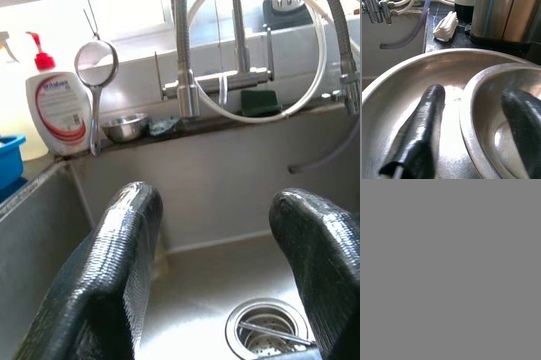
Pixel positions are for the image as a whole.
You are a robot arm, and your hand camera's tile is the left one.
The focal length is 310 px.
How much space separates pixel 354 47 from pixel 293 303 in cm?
40.6

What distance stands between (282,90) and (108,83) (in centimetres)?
31.3

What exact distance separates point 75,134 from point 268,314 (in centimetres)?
41.5

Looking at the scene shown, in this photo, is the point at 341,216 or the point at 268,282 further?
the point at 268,282

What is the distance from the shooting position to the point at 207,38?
0.518 meters

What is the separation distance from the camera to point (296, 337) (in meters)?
0.378

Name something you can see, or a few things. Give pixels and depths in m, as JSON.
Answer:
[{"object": "soap bottle", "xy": [56, 109], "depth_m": 0.497}]

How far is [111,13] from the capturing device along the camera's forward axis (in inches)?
22.95

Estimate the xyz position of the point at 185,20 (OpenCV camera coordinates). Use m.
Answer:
(0.007, -0.171, 0.318)

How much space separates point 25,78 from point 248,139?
14.98 inches

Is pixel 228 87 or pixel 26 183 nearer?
pixel 26 183

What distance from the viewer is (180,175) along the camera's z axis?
541 millimetres

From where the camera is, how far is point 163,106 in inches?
21.45

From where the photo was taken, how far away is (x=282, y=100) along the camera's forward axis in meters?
0.548

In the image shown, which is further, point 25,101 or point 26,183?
point 25,101

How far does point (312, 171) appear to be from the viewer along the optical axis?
1.767ft

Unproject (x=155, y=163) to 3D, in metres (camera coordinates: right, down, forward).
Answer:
(-0.041, -0.030, 0.532)

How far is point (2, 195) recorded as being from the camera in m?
0.379
